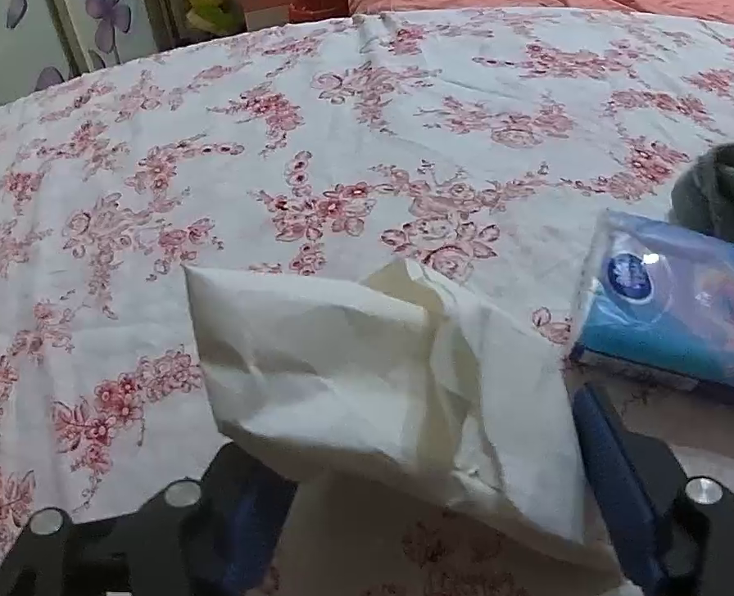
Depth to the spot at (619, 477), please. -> 79 mm.
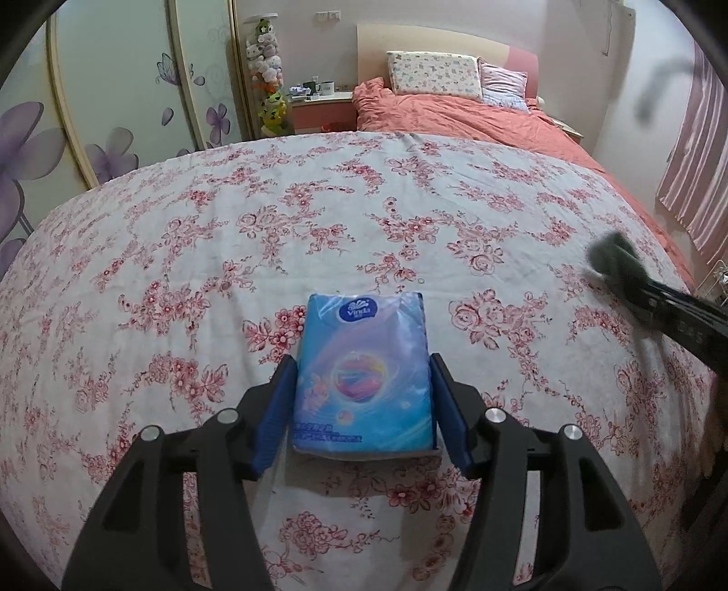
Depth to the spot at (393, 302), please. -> 120 mm.
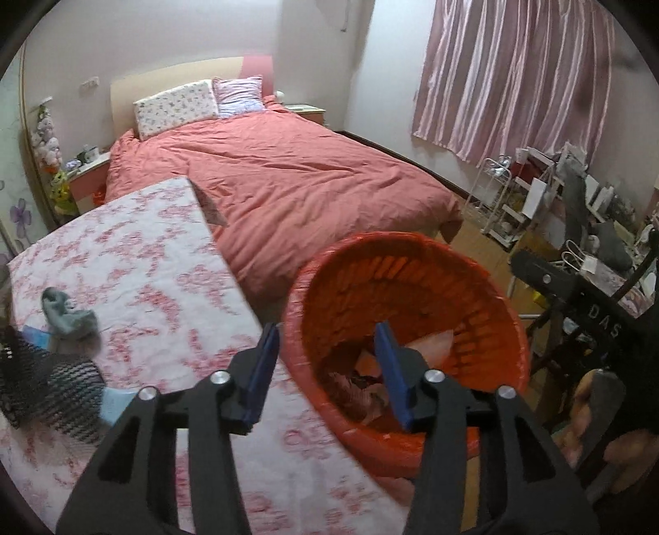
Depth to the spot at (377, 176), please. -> 1011 mm.
